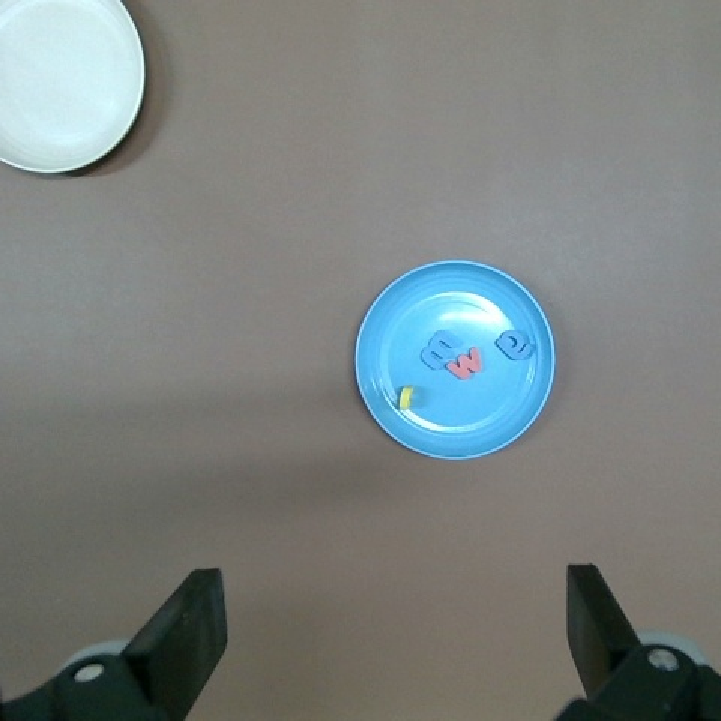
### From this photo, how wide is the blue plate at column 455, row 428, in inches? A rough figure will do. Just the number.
8

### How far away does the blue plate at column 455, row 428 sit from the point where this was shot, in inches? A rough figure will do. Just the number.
24

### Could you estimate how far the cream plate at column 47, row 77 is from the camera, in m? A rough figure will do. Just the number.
0.58

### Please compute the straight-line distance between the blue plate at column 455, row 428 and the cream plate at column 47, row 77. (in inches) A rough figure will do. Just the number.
21

